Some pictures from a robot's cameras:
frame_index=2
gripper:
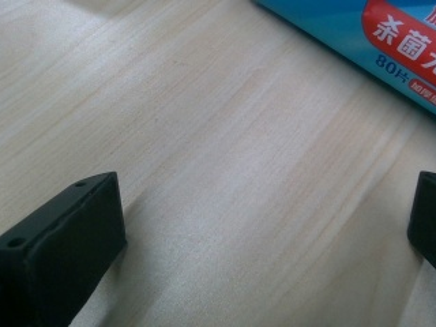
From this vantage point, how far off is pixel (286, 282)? Roughly 9 centimeters from the viewpoint.
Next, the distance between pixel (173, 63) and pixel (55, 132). I get 6 centimeters.
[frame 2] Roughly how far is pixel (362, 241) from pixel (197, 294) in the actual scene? approx 6 centimeters
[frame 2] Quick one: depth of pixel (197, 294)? 9 centimeters from the camera.
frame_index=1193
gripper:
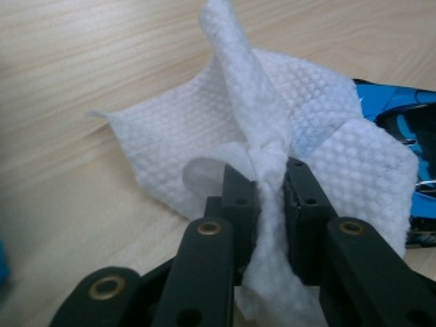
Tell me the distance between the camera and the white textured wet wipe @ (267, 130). The white textured wet wipe @ (267, 130) sits about 10 centimeters away.
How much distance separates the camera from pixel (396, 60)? Somewhere near 17 centimeters.
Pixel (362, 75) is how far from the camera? About 16 centimeters.
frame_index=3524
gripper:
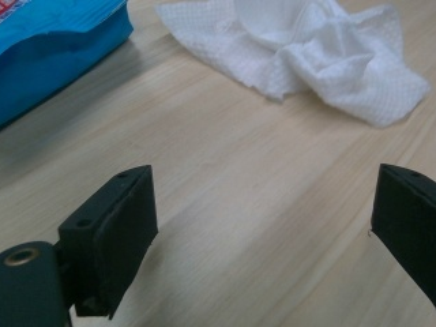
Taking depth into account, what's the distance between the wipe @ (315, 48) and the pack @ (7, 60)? Roughly 13 centimeters in a straight line.
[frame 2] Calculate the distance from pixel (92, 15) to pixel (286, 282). About 15 centimeters, straight-line.
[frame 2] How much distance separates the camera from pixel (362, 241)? I'd say 10 centimeters.
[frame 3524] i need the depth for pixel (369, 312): Roughly 10 centimeters from the viewpoint.
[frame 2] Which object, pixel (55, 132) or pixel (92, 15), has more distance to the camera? Pixel (92, 15) is further.
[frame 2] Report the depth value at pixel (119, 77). Close to 13 centimeters.
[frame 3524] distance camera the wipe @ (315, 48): 14 centimeters from the camera.
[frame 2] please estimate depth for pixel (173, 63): 13 centimeters from the camera.
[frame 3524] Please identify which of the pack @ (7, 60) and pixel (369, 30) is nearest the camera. Should be the pack @ (7, 60).
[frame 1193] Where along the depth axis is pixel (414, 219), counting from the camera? Depth: 10 centimeters.
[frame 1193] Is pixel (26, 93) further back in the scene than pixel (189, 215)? yes
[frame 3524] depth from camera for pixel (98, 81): Estimated at 16 centimeters.
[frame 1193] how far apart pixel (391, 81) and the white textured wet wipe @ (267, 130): The distance is about 11 centimeters.
